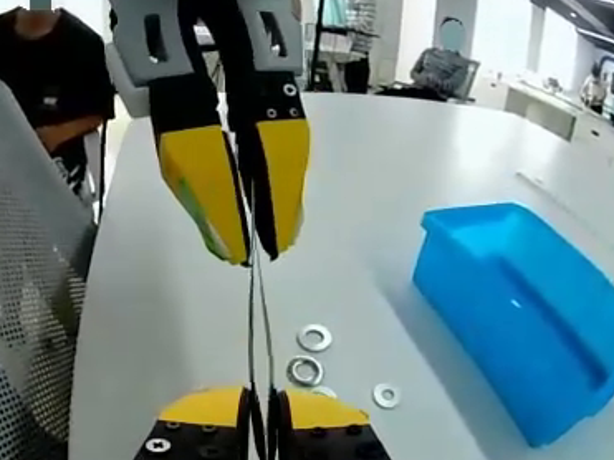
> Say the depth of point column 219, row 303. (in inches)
8.2 in
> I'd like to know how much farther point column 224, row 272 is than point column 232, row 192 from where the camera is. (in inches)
5.0 in
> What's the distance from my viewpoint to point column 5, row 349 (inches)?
5.2 in
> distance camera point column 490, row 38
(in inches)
156.1 in
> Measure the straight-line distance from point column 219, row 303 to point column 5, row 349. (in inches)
5.4 in
